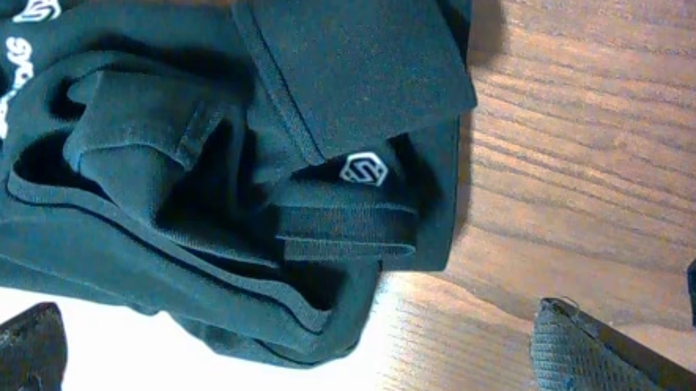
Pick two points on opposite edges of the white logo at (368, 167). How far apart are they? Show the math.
True size ≈ 1.8 cm
Endpoints: (345, 165), (388, 170)
Size in pixels = √((388 - 345)² + (170 - 165)²) = 43 px
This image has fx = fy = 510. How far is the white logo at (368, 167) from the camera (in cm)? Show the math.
Depth = focal length × true size / size in pixels = 510 × 1.8 / 43 = 21.3 cm
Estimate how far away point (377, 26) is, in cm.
17.9
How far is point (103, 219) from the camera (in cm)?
21.5
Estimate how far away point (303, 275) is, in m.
0.22
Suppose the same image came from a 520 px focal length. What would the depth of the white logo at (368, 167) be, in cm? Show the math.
Depth = focal length × true size / size in pixels = 520 × 1.8 / 43 = 21.8 cm
